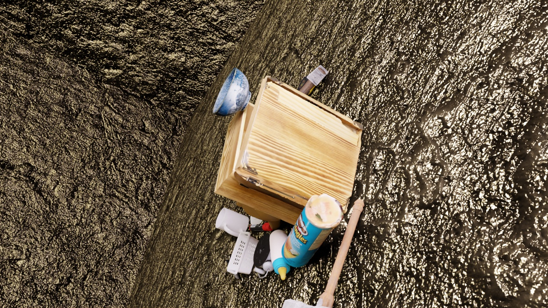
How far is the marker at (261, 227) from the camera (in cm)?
120.8
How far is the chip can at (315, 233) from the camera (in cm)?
83.1
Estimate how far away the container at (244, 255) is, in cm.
119.4
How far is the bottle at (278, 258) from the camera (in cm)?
98.8
